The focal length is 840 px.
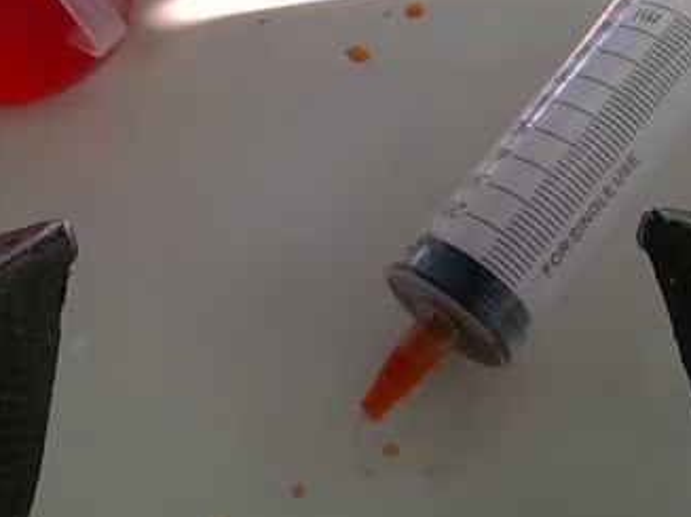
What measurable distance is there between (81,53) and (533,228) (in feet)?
0.541

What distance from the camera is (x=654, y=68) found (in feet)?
0.690

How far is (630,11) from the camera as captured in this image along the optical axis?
0.717 feet

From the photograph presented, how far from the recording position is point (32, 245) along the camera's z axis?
8.7cm

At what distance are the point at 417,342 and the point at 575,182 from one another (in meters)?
0.054

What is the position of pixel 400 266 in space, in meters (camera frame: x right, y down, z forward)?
(0.013, 0.002, 0.198)

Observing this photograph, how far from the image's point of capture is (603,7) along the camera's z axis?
0.870ft

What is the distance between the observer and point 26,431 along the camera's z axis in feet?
0.260

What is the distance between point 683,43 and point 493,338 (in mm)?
92

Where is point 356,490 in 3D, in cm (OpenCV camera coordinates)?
(0.2, 5.6, 20.7)

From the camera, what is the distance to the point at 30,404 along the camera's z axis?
81 millimetres

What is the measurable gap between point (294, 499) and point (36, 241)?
5.32 inches

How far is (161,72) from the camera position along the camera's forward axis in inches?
11.29

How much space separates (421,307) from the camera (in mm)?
203

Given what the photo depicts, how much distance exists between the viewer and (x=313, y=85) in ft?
0.891

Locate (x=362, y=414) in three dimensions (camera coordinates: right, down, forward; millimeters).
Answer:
(4, 39, 215)
